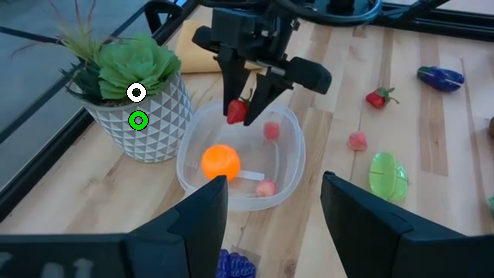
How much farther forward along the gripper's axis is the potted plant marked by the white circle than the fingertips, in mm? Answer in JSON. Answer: {"estimate_mm": 210}
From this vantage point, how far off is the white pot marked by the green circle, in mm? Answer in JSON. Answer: {"estimate_mm": 311}
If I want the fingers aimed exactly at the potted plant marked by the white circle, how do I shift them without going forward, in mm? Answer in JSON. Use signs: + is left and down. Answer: {"left_mm": 150, "down_mm": -8}
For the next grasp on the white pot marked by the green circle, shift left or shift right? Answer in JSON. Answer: {"estimate": "left"}
